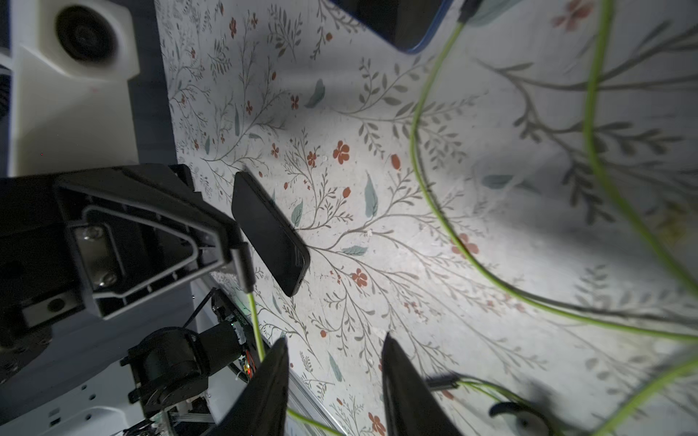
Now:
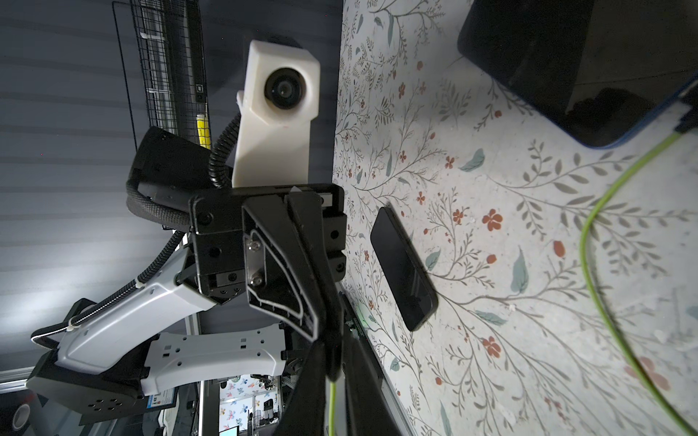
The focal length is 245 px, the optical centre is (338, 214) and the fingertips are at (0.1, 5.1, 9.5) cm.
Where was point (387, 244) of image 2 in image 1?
[251, 213]
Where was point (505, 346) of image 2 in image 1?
[370, 272]
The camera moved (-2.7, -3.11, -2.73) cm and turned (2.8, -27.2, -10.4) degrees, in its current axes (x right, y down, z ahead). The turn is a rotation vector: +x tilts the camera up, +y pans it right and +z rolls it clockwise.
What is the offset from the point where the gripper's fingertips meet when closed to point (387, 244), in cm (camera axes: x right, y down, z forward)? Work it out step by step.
Match in image 1: (251, 213)
Lens distortion: small, but non-square pixels can throw off triangulation
Depth ≈ 33.9 cm
Right of the camera ≈ 6.8 cm
Down from the camera ≈ 3.9 cm
Offset = (right, down, depth) - fingertips = (6.8, 3.9, 33.9) - (0.1, 5.1, 9.5) = (6.7, -1.2, 24.4) cm
Between the fingers? no
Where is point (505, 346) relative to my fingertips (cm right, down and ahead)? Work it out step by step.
Match in image 1: (370, 272)
Lens distortion: small, but non-square pixels can throw off triangulation
Depth ≈ 18.5 cm
Right of the camera ≈ 12.7 cm
Down from the camera ≈ 9.4 cm
Offset = (right, down, depth) - fingertips = (12.7, 9.4, 18.5) - (0.1, 5.1, 9.5) = (12.6, 4.3, 9.0) cm
Between the fingers? no
